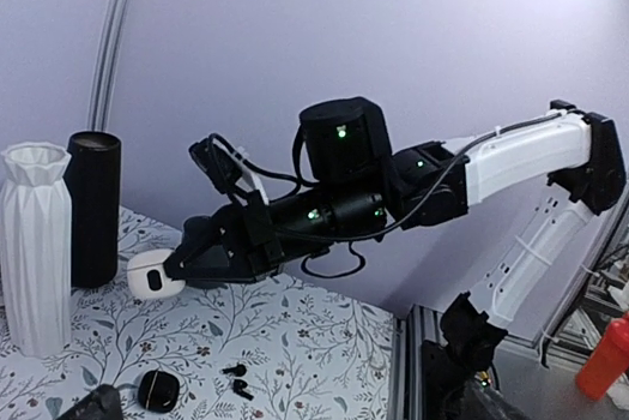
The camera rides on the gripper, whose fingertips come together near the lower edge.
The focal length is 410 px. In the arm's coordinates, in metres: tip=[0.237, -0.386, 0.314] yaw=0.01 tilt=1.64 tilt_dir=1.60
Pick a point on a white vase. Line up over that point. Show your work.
White vase: pixel (35, 201)
Where the gripper would land: below the picture
Gap right in the picture ≈ -0.220 m
Gap up in the picture ≈ 0.237 m
Picture right, in the arm's axes = (cos(yaw), sin(yaw)) = (cos(0.01), sin(0.01)) = (1.000, 0.010)
Picture up, in the arm's axes = (-sin(yaw), cos(yaw)) = (-0.010, 1.000)
Move = gap right × picture right + gap up × picture up = -0.220 × (1.000, 0.010) + 0.237 × (-0.010, 1.000) = (-0.222, 0.235) m
New position = tip + move = (0.237, -0.386) + (-0.222, 0.235) = (0.015, -0.151) m
Length of the move = √((-0.222)² + 0.235²) = 0.323 m
Lined up before the move (within 0.02 m)? 0.323 ≥ 0.02, so no
